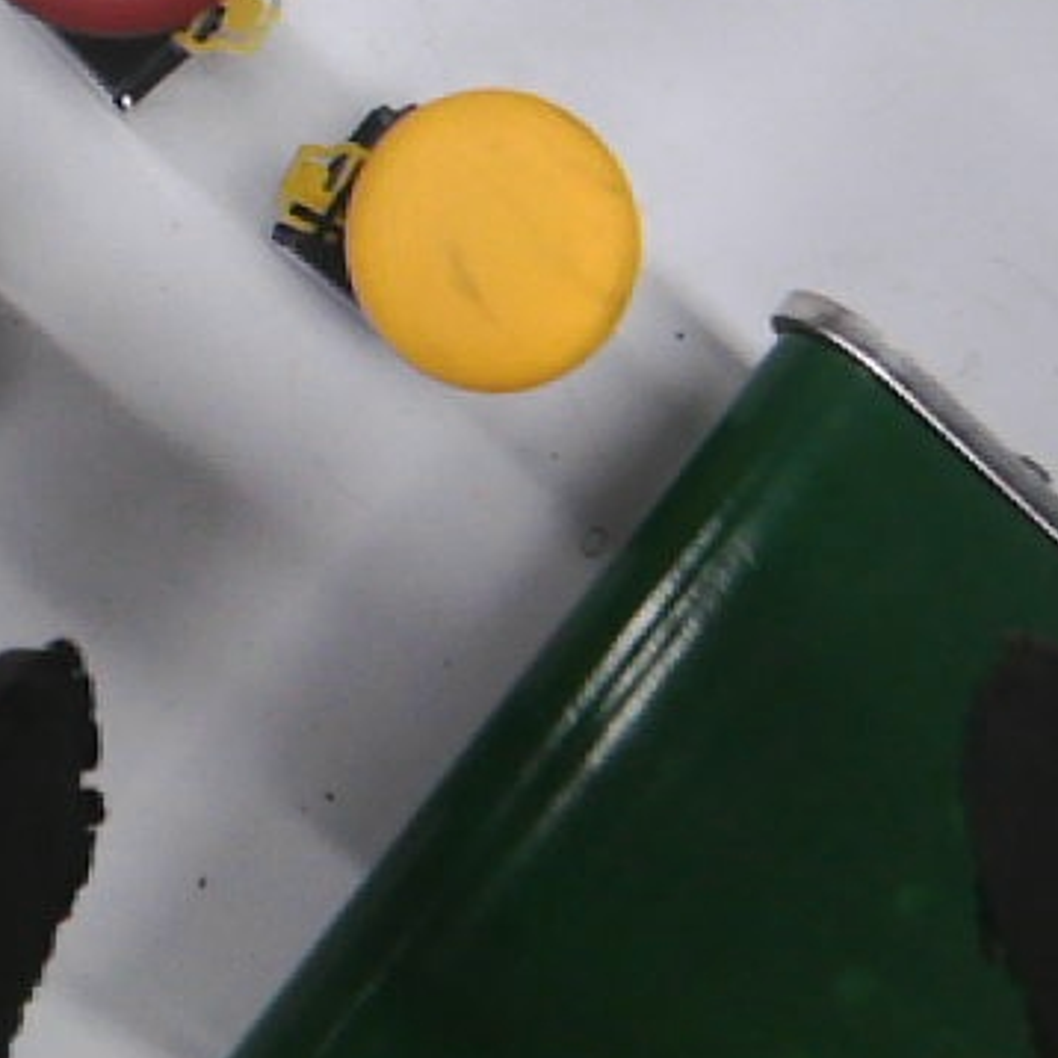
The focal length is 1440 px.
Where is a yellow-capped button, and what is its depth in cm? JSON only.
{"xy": [495, 226], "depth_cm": 18.5}
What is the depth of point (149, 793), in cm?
25.1
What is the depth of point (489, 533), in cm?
26.4
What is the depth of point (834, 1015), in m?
0.21
